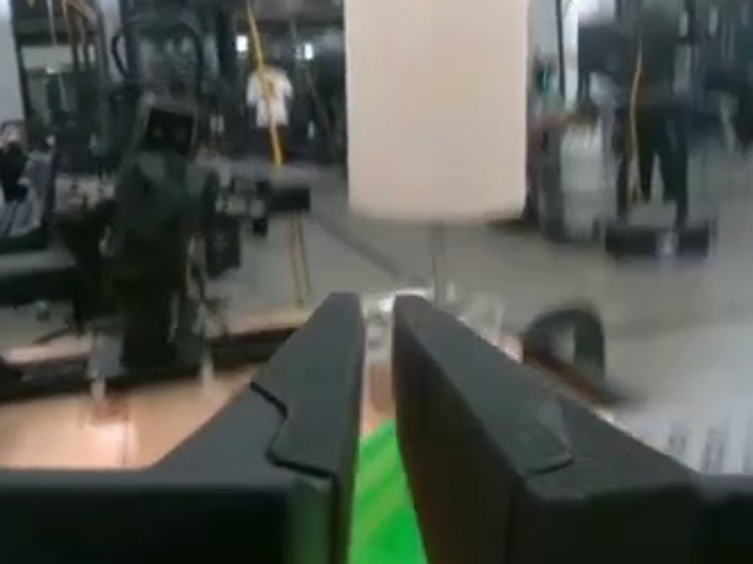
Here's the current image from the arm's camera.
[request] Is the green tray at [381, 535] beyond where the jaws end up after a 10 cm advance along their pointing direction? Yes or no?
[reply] yes
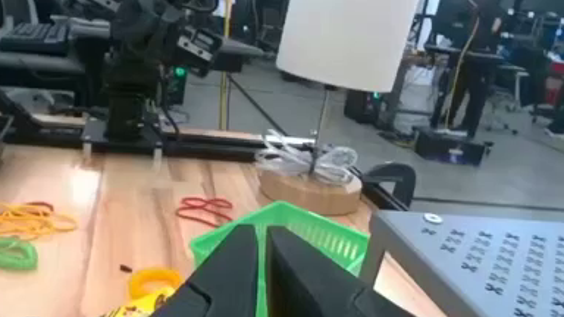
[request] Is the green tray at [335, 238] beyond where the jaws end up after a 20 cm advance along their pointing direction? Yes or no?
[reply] yes
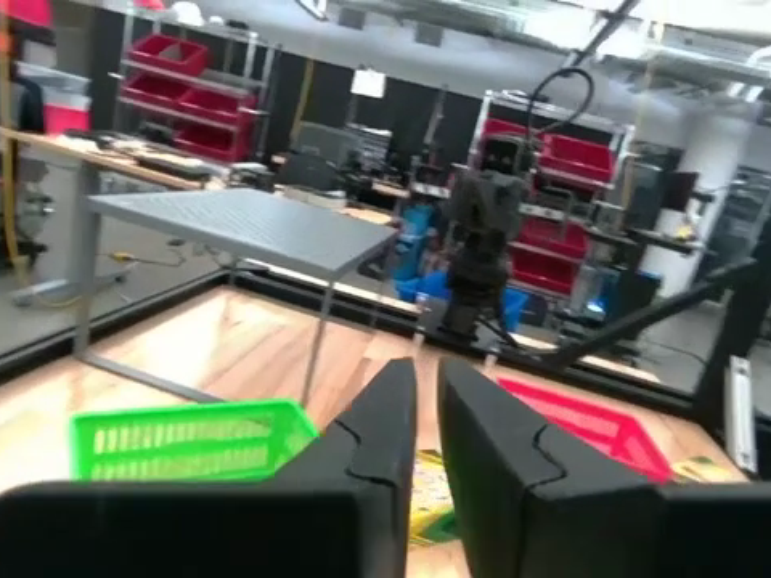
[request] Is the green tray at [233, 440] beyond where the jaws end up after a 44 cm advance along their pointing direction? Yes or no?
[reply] no
